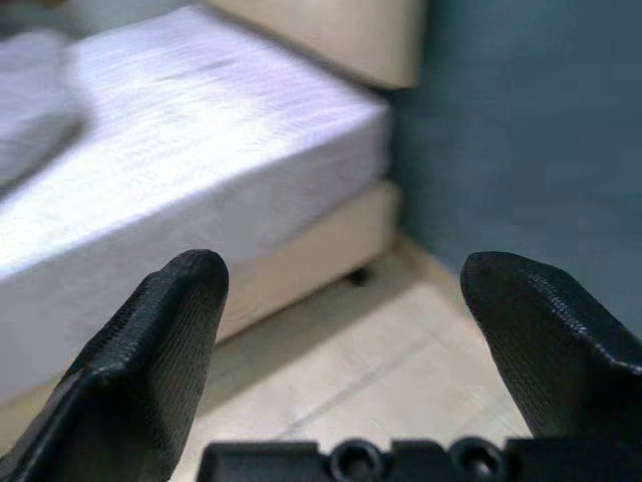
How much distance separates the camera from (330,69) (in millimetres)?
865

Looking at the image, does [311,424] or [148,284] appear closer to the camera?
[148,284]

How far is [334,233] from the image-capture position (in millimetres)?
864

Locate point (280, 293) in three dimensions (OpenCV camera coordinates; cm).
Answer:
(-8.6, 12.1, 86.0)

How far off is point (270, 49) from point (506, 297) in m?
1.025

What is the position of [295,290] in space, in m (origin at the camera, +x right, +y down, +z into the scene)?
(-0.056, 0.117, 0.882)

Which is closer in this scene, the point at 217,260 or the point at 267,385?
the point at 217,260

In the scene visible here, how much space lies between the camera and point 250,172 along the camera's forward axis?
2.211 ft

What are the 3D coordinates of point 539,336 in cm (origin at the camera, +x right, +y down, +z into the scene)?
(3.9, 1.8, 7.2)

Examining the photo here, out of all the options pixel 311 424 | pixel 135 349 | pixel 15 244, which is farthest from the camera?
pixel 311 424

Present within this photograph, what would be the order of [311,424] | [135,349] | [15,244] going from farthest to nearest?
[311,424]
[15,244]
[135,349]

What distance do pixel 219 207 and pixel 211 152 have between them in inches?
4.07

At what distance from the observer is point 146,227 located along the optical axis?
0.616 meters

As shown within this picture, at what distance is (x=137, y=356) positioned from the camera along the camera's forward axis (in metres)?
0.060

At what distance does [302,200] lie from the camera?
0.771 meters

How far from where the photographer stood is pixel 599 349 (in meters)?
0.060

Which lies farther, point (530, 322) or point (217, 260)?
point (217, 260)

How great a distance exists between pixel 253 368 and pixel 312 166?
45.6 centimetres

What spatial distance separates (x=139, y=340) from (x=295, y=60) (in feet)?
3.136

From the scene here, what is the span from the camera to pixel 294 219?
0.782 m

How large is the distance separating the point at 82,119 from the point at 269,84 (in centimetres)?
38.6

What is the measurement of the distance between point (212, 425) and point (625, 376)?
87.7 cm

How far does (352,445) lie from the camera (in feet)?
0.176
